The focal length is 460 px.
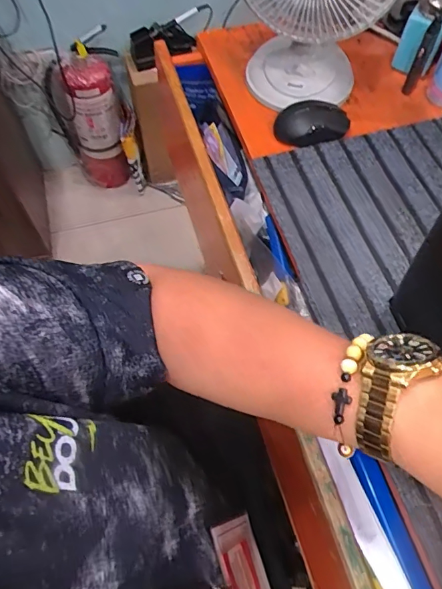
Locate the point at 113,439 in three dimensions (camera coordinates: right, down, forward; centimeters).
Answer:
(-7.7, 10.5, 32.9)

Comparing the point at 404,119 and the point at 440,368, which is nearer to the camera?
the point at 440,368

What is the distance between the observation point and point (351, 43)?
72.3 cm

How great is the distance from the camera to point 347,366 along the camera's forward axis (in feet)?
0.881

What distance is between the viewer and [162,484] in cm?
36.6

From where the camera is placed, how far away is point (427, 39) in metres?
0.606

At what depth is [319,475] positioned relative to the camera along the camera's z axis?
0.414 metres

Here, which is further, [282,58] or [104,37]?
[104,37]

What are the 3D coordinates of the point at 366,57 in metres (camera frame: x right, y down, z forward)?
(0.236, -0.384, 0.738)

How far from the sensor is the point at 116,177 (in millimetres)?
1689

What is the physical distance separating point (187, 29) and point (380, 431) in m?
1.559

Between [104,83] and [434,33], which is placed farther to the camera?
[104,83]

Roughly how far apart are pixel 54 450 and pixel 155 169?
150.7 centimetres

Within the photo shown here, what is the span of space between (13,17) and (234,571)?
160.6 centimetres

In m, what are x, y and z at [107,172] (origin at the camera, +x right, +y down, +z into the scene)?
(-0.419, -0.449, 1.678)

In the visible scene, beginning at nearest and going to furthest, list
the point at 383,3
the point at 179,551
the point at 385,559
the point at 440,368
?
1. the point at 440,368
2. the point at 179,551
3. the point at 385,559
4. the point at 383,3

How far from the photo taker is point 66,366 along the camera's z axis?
303mm

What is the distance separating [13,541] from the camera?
0.238 metres

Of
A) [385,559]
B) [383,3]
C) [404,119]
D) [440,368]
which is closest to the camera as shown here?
[440,368]

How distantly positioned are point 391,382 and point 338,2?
49.0 cm

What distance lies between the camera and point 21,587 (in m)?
0.237

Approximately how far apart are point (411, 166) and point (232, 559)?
51.7 centimetres

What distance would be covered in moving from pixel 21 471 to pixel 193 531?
212mm
